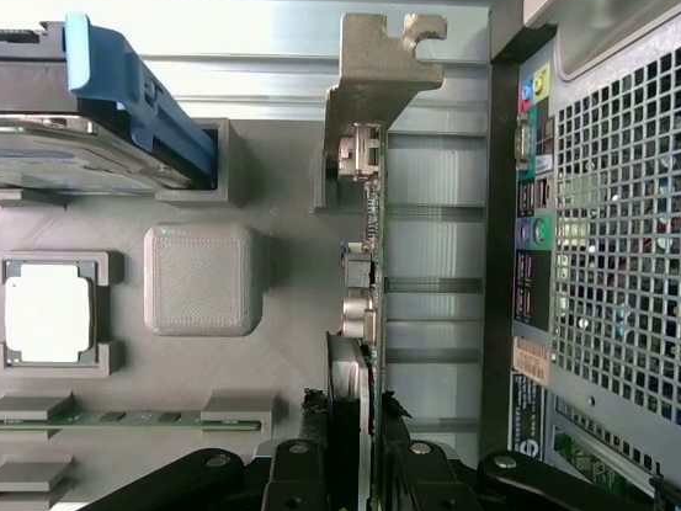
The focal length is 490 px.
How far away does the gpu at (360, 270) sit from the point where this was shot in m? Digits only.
0.151
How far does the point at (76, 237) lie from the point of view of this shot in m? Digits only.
0.254
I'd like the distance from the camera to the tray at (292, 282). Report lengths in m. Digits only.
0.263
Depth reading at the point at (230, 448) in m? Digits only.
0.259
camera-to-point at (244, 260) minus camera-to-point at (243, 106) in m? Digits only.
-0.143
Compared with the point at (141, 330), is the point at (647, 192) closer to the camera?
yes
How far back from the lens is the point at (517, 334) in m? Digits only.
0.250
